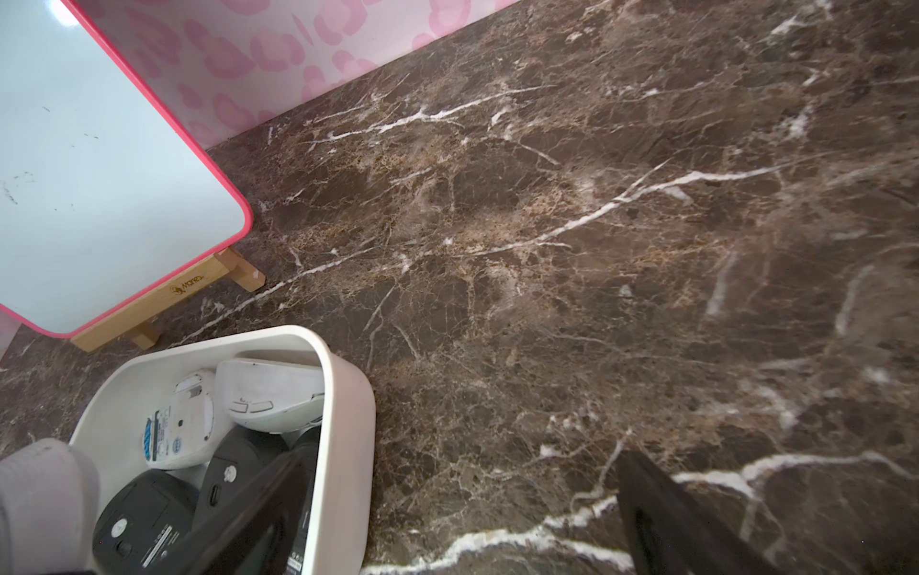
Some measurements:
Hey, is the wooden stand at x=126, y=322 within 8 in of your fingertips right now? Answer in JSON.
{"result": false}
